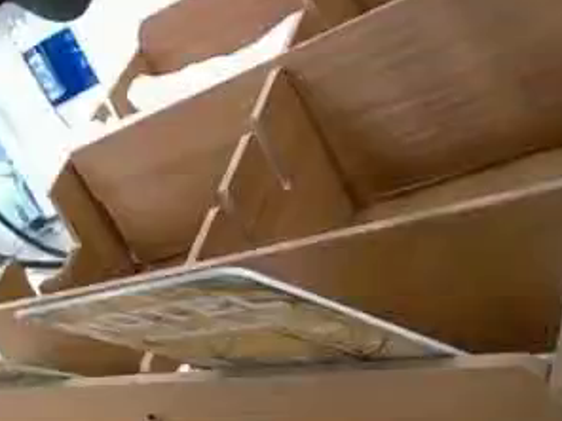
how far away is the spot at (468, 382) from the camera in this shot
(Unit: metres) Around 0.125 m
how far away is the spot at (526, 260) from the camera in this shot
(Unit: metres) Around 0.150 m
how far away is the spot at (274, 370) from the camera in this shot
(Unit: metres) Around 0.151 m
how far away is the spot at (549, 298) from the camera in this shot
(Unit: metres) Around 0.153 m
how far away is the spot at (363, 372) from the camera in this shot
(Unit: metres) Around 0.136 m
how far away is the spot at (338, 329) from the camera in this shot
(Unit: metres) Around 0.122 m
